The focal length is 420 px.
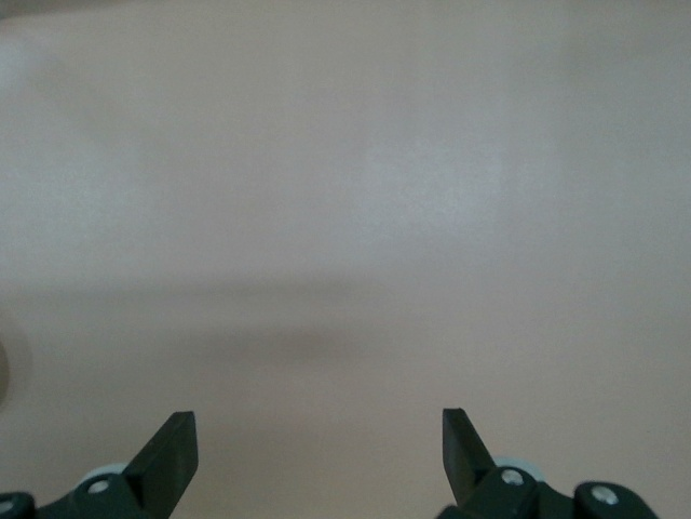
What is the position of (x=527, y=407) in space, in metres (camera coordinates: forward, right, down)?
(0.624, 0.269, 0.219)

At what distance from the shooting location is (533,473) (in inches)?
24.90

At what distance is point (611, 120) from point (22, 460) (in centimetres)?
104.1

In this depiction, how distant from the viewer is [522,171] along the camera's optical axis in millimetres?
595

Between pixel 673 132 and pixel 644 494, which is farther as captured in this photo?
pixel 644 494

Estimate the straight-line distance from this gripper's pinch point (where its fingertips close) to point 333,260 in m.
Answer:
0.459

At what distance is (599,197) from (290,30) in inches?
19.73

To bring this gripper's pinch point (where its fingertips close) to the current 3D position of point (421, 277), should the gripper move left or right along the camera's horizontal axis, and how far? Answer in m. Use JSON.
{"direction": "right", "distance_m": 0.119}

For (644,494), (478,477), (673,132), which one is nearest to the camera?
(478,477)

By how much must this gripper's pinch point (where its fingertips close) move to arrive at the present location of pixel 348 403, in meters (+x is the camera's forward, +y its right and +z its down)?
(0.473, 0.011, 0.158)

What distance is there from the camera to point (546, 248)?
603 millimetres

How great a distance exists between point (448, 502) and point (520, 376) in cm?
22.7

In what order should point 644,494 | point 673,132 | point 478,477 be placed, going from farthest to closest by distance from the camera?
point 644,494 > point 673,132 > point 478,477

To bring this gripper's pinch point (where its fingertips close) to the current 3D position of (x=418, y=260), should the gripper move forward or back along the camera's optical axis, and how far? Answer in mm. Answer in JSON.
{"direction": "forward", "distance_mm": 449}

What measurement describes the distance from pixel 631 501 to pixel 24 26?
33.19 inches

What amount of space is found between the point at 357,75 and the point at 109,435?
26.52 inches

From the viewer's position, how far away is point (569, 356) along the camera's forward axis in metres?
0.615

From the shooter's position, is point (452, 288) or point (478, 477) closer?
point (478, 477)

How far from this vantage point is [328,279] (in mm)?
621

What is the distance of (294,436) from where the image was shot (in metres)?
0.646

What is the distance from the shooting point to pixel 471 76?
0.587 metres

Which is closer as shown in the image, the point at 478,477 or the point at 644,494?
the point at 478,477

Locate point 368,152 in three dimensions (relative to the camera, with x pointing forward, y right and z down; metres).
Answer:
(0.603, 0.029, -0.156)

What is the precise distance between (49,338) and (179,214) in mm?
291

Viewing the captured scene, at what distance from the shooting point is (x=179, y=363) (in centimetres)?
64.4

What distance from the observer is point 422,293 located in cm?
61.7

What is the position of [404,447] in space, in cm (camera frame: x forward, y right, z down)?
(63.9, 8.6, 28.5)
